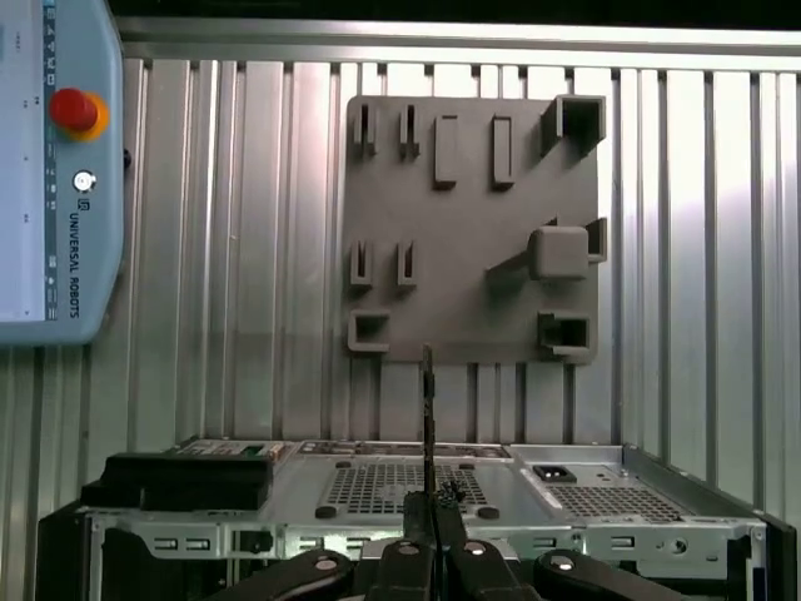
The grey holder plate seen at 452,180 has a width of 20.2 cm.
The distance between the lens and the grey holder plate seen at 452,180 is 39.4 cm.
